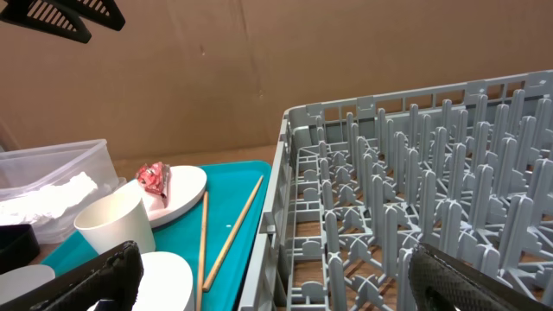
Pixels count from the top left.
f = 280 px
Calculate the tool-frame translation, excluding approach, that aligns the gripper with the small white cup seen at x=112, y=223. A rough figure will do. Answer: 7 in to the left, 5 in down
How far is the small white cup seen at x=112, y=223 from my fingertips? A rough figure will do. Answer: ~11 in
